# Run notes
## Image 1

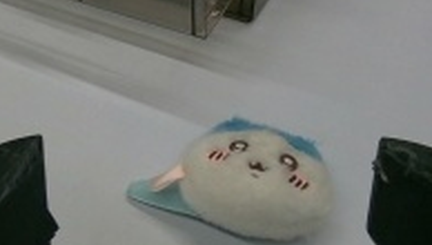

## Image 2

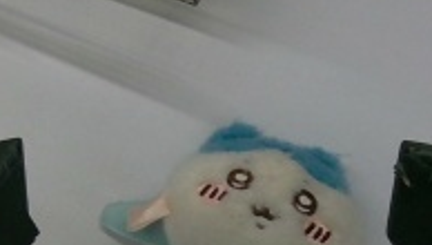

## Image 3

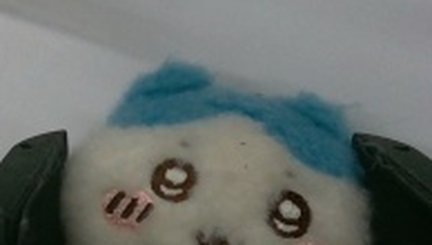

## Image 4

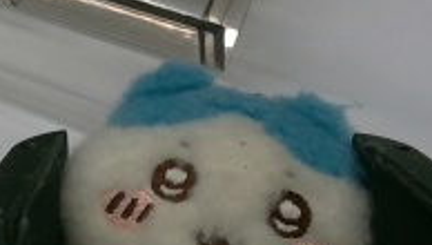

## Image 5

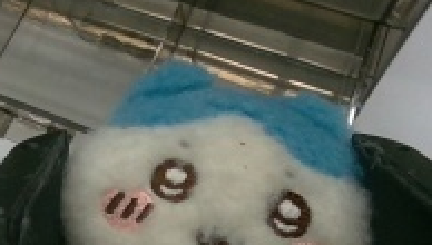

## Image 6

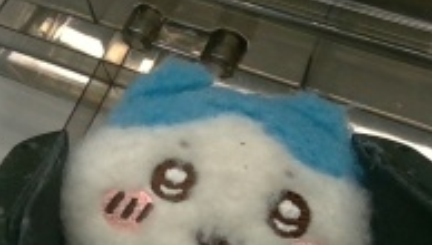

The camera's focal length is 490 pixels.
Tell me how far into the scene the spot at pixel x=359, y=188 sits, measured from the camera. approximately 0.080 m
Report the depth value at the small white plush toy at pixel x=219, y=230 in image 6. approximately 0.069 m
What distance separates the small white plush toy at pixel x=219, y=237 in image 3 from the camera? approximately 0.070 m
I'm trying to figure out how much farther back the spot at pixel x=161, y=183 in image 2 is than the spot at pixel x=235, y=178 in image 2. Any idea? approximately 0.034 m
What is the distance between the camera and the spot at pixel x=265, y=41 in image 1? approximately 0.306 m
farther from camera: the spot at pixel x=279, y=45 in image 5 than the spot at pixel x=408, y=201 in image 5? yes
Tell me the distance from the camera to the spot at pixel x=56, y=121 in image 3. approximately 0.126 m
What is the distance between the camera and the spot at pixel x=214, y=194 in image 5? approximately 0.070 m
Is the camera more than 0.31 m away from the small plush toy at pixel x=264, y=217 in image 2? no
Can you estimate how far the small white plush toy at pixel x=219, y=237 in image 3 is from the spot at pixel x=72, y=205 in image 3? approximately 0.024 m
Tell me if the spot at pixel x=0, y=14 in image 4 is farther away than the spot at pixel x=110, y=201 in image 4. yes
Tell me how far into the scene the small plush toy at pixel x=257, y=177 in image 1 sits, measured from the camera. approximately 0.194 m
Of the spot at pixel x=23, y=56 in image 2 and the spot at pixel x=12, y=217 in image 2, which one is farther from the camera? the spot at pixel x=23, y=56 in image 2
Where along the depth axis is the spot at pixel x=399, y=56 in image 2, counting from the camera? approximately 0.220 m
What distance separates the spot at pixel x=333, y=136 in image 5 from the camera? approximately 0.081 m
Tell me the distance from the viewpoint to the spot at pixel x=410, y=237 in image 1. approximately 0.089 m
